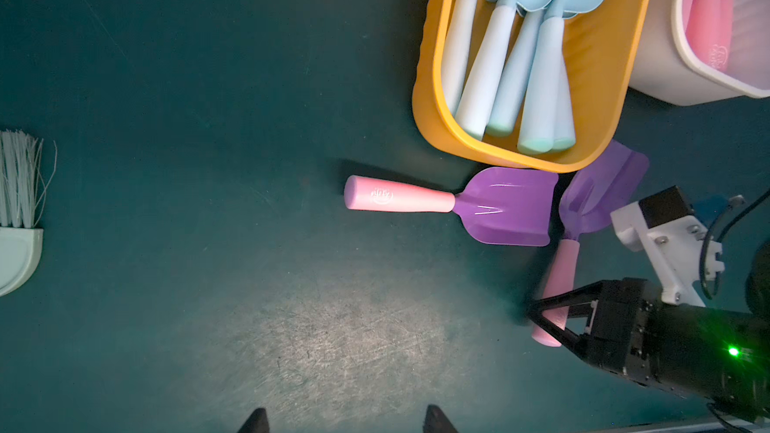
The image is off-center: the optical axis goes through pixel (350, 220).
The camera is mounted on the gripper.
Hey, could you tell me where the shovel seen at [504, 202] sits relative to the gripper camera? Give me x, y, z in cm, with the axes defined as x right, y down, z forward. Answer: (15.2, -3.1, 28.3)
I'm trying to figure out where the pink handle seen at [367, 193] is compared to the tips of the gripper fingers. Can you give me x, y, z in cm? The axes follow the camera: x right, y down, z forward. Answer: (1.6, -8.3, 13.9)
